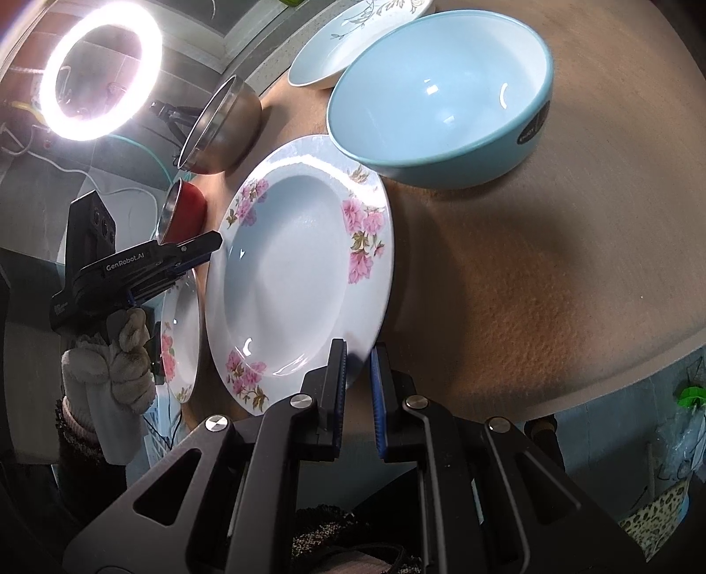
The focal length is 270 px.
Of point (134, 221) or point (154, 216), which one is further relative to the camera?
point (154, 216)

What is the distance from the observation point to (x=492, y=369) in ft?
0.355

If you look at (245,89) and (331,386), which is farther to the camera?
(245,89)

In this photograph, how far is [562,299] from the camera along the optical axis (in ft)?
0.308

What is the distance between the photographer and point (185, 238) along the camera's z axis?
0.333 m

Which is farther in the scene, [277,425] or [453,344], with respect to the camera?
[453,344]

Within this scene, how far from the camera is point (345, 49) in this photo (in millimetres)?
230

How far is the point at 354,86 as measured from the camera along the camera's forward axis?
12.0 cm

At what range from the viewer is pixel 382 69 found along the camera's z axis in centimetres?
11.8

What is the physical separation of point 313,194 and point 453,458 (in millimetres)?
167

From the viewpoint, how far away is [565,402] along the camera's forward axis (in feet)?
0.272

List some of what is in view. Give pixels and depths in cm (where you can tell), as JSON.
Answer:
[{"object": "light blue bowl", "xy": [441, 88], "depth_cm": 11.8}, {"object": "ring light", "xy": [102, 66]}]

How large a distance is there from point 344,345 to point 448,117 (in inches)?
5.11

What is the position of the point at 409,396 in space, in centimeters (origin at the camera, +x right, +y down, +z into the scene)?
(1.7, 3.6, 7.9)

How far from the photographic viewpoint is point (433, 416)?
0.068 m

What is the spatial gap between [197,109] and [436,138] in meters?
0.505

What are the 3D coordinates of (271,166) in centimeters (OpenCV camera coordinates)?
(-6.8, -9.3, 20.1)

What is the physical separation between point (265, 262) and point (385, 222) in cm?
12.4
